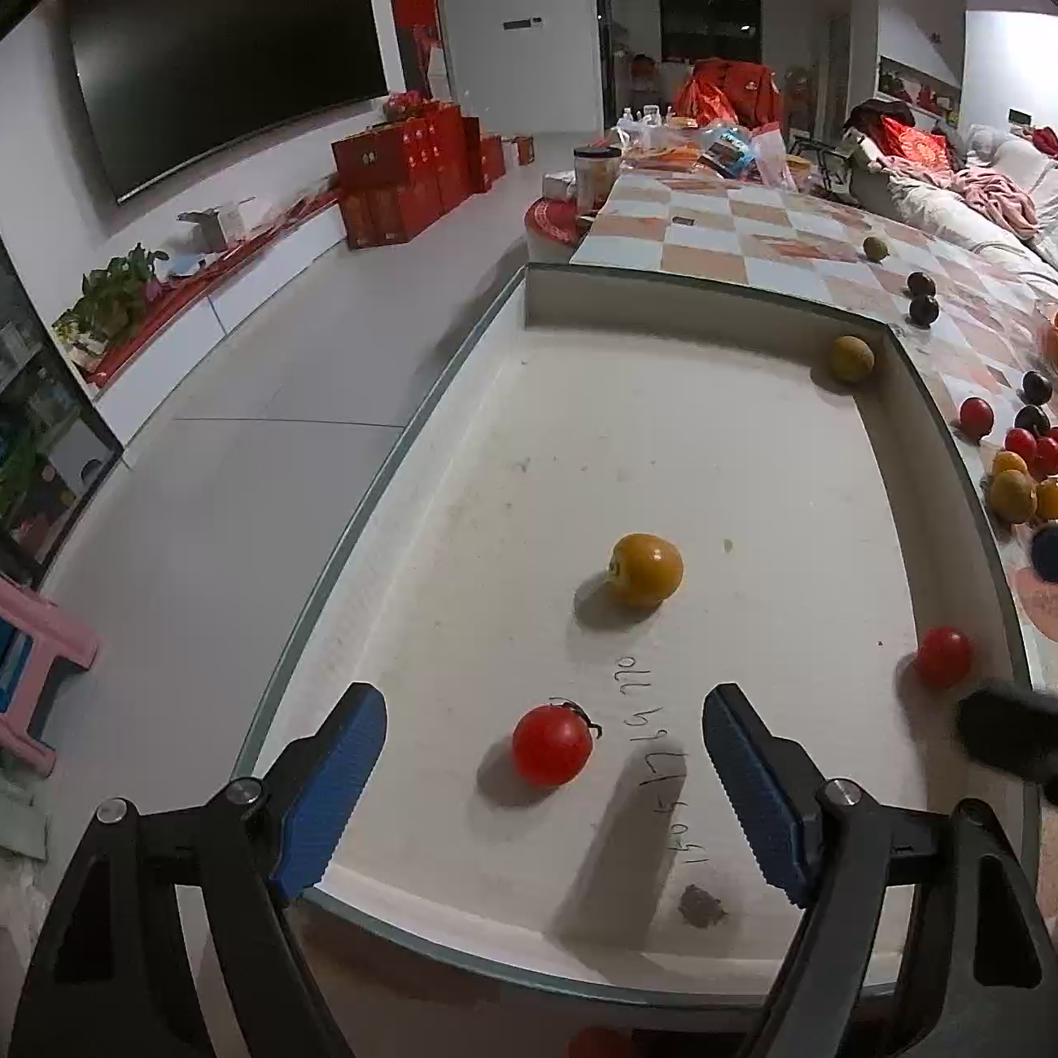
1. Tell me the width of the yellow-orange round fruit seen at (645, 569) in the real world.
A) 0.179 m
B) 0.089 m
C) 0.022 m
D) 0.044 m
C
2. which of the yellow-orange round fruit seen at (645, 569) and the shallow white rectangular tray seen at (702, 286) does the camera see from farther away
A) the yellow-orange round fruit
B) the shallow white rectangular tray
B
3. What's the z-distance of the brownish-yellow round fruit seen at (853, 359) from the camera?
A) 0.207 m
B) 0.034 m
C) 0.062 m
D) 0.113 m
A
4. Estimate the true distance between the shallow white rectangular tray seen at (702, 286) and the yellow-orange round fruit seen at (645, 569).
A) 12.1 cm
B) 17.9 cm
B
